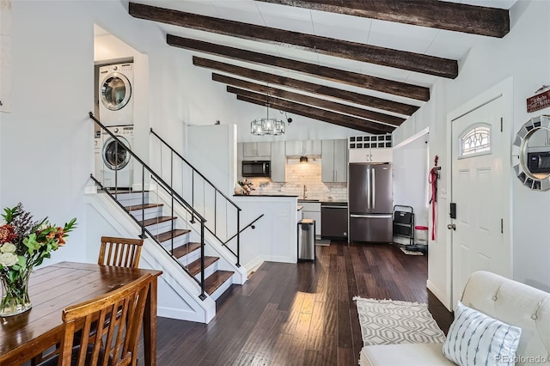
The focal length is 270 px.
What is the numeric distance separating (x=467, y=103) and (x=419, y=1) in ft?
3.72

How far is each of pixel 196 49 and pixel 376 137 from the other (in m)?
4.31

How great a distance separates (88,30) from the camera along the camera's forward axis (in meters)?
3.04

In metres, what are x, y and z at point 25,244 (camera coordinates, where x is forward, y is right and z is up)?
(1.36, -1.25, -0.31)

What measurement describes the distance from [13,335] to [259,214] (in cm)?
383

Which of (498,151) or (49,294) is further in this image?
(498,151)

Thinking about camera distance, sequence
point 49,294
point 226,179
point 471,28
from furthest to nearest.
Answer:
point 226,179 > point 471,28 > point 49,294

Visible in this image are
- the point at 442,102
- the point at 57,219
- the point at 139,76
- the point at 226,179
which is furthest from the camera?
the point at 226,179

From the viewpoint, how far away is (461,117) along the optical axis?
2779mm

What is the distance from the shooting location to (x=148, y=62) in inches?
161

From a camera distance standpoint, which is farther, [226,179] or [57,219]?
[226,179]

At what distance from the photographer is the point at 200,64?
5.28m

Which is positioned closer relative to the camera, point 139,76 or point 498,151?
point 498,151

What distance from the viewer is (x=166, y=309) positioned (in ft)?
9.46

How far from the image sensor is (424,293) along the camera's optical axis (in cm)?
351

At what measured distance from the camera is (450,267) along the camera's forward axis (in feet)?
10.1

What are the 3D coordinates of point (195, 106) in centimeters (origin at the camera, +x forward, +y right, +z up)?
(545, -160, 155)

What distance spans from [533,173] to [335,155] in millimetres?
5047

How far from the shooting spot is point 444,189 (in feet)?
10.7

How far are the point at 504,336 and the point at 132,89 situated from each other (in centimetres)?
492

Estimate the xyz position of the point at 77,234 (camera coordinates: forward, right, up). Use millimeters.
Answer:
(2898, -2109, -556)

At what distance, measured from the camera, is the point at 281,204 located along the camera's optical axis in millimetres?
4832

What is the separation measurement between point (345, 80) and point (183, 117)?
9.85 feet
